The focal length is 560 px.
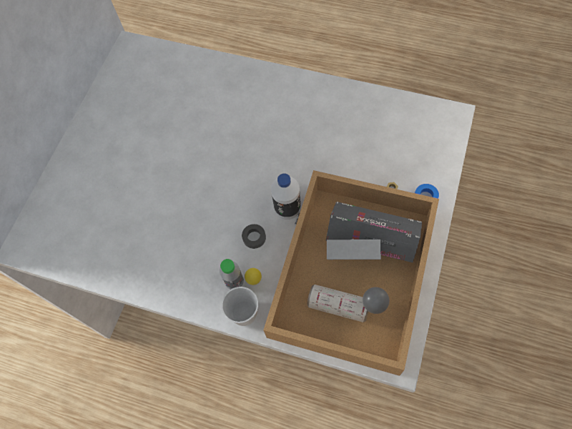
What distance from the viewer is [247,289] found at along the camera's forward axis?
3.981ft

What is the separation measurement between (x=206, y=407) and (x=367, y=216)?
1.100 metres

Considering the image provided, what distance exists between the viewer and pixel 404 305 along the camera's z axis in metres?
1.251

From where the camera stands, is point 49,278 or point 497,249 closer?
point 49,278

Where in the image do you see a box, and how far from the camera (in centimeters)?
(376,227), 123.2 centimeters

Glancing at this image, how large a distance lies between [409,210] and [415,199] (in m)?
0.061

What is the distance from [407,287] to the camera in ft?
4.163

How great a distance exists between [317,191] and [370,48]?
147.4cm

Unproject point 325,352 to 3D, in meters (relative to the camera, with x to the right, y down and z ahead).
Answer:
(0.085, 0.295, 1.191)

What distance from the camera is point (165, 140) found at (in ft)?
4.853

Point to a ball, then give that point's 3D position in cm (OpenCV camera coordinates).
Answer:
[252,276], at (-7.6, 14.1, 126.3)

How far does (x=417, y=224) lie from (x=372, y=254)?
0.474ft

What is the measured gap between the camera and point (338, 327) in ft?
4.064

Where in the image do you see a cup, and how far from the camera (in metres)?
(240, 306), 1.272 metres

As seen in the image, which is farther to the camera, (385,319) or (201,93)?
(201,93)

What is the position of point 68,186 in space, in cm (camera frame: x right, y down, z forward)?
(-56.3, -7.1, 143.6)

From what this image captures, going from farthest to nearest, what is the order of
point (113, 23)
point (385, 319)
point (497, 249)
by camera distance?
point (497, 249) → point (113, 23) → point (385, 319)

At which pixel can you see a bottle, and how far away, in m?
(286,196), 1.263 m

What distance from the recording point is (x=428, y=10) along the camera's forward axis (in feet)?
8.875

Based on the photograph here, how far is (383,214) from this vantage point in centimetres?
128.4

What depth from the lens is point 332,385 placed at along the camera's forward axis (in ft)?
6.536
